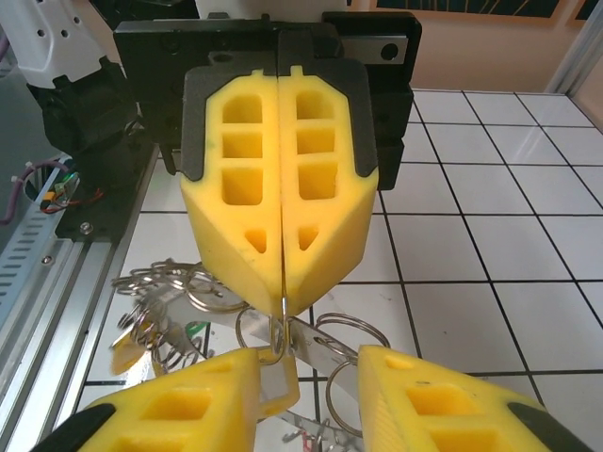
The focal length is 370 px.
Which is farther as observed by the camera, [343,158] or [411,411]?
[343,158]

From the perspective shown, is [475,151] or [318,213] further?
[475,151]

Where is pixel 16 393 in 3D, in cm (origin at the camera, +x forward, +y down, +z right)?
(30.8, 13.6, -23.8)

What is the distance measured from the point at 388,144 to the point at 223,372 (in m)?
0.112

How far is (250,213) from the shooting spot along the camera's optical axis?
89 mm

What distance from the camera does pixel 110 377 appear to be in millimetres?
320

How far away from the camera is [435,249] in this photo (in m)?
0.432

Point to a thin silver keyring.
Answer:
(280, 331)

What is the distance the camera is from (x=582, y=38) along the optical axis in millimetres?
662

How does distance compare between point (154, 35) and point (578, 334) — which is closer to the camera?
point (154, 35)

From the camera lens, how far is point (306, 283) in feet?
0.283

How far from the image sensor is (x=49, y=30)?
31.4 centimetres

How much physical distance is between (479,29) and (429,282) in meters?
0.508

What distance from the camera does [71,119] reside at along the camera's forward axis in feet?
1.155

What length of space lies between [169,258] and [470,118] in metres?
0.524

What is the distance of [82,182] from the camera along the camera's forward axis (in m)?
0.435

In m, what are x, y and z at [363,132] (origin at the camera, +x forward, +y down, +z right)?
(0.098, -0.026, 0.016)

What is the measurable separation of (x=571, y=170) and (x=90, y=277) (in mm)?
648
